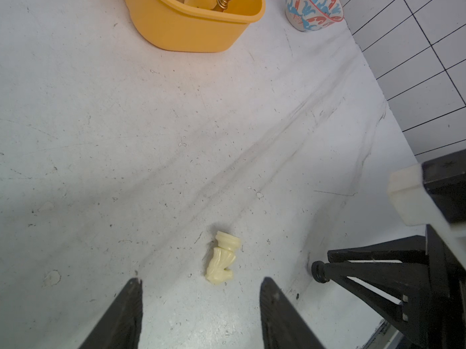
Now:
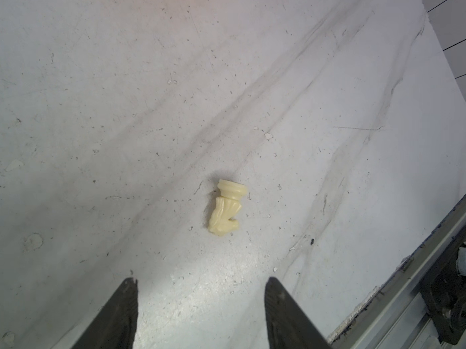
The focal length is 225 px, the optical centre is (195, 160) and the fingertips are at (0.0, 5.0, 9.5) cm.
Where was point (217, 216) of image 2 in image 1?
[214, 265]
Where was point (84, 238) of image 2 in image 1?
[96, 278]
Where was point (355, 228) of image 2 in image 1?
[335, 286]
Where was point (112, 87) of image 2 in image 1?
[134, 145]
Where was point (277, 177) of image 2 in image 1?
[266, 232]
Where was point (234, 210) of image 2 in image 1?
[229, 260]
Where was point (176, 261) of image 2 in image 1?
[174, 307]
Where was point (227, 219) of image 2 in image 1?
[222, 269]
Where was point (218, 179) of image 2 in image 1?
[216, 231]
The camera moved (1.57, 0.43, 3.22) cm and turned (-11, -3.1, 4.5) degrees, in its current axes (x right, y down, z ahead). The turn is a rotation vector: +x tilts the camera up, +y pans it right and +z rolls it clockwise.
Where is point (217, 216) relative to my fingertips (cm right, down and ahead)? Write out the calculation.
Match in image 1: (214, 265)
Lens distortion: small
With the camera's turn undone = (214, 265) rotated by (11, 3.1, -4.5) degrees = (231, 215)
Shift in x = 231 - 217 = 14 px
Pixels from centre = 231 - 195 = 36 px
Depth = (focal length * move right - pixels from centre * move ahead) / shift = (225 * 1.57 - 36 * 3.22) / 14 = (353.25 - 115.92) / 14 = 237.33 / 14 = 17.0 cm
Right of the camera: about 1.6 cm
Down from the camera: about 3.9 cm
Offset = (right, down, depth) - fingertips = (1.6, 3.9, 17.0) - (0.0, 5.0, 9.5) = (1.6, -1.1, 7.5) cm
If I closed now, would that point be between the fingertips? no
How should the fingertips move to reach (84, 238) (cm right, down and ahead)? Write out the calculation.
Match in image 1: (96, 278)
Lens distortion: small
With the camera's turn undone = (96, 278) rotated by (11, 3.1, -4.5) degrees = (124, 232)
Shift in x = 124 - 84 = 40 px
Pixels from centre = 124 - 195 = -71 px
Depth = (focal length * move right - pixels from centre * move ahead) / shift = (225 * 1.57 - (-71) * 3.22) / 40 = (353.25 - (-228.62)) / 40 = 581.87 / 40 = 14.5 cm
Right of the camera: about -7.2 cm
Down from the camera: about 4.8 cm
Offset = (right, down, depth) - fingertips = (-7.2, 4.8, 14.5) - (0.0, 5.0, 9.5) = (-7.2, -0.2, 5.0) cm
If I closed now, would that point be between the fingertips? no
